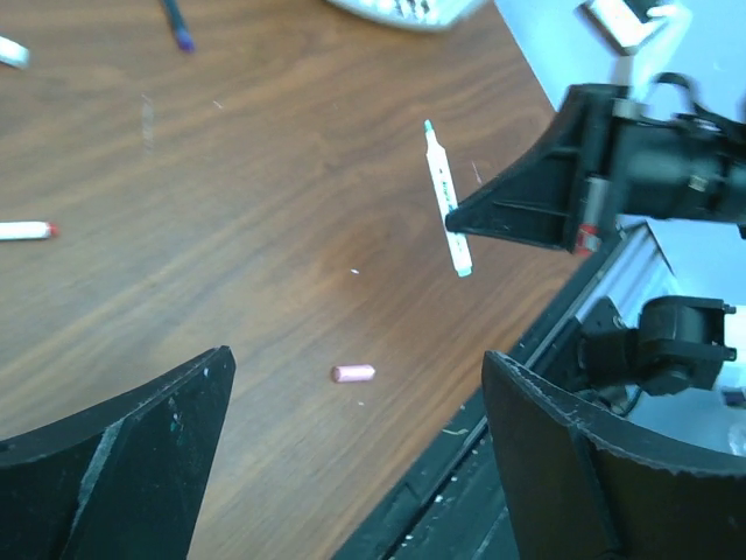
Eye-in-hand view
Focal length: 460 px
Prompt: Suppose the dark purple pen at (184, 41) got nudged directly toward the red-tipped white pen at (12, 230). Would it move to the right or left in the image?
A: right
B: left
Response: B

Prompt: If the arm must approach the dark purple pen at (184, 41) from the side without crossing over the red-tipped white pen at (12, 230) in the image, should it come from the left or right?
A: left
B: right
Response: B

